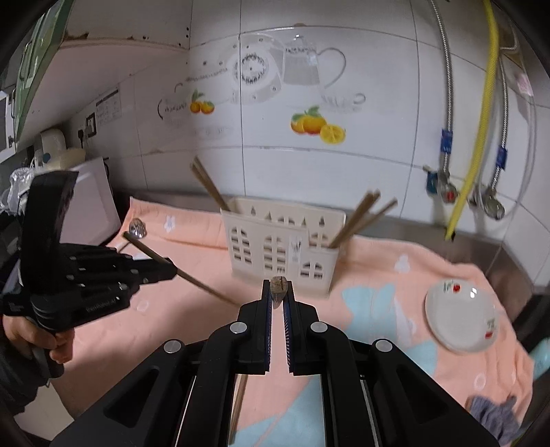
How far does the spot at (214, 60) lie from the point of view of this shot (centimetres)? 30.9 cm
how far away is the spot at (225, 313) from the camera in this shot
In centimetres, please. 33.1 cm
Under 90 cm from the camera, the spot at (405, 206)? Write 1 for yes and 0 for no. 1
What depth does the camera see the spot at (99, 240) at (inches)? 18.9 in
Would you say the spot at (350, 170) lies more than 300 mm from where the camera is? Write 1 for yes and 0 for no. 1
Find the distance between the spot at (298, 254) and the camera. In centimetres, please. 31.9 cm
